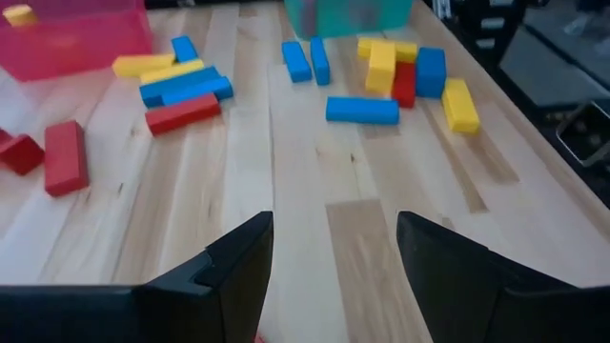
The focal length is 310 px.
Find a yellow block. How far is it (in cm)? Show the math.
Location: (183, 68)
Endpoints: (140, 80), (203, 63)
Apparent size = √((203 - 140)² + (80 - 63)²) = 65 px
True size ≈ 7.6 cm
Distance = focal length · true size / apparent size = 310 · 7.6 / 65 = 36.2 cm
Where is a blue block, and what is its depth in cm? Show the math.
Location: (356, 110)
Endpoints: (326, 108), (398, 112)
Apparent size = √((398 - 326)² + (112 - 108)²) = 72 px
True size ≈ 7.4 cm
Distance = focal length · true size / apparent size = 310 · 7.4 / 72 = 31.9 cm
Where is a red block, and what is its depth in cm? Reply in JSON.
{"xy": [67, 172], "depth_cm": 27.2}
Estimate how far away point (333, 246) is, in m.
0.237
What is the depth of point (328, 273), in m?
0.223
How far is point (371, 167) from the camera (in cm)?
28.8
